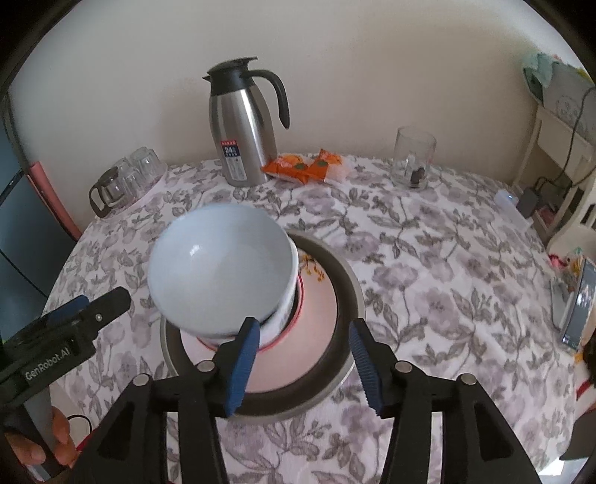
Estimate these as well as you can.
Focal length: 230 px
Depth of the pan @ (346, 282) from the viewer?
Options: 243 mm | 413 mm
243 mm
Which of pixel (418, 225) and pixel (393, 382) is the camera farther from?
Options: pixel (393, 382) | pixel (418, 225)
pixel (418, 225)
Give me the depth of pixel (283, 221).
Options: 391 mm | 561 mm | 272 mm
391 mm
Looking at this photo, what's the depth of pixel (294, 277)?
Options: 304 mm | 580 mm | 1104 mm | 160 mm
160 mm
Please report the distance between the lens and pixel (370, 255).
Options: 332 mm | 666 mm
332 mm
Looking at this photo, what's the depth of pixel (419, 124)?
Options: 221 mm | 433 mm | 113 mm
433 mm
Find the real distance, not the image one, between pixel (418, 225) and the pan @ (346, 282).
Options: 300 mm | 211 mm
211 mm
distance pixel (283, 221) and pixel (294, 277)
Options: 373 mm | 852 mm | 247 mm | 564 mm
247 mm
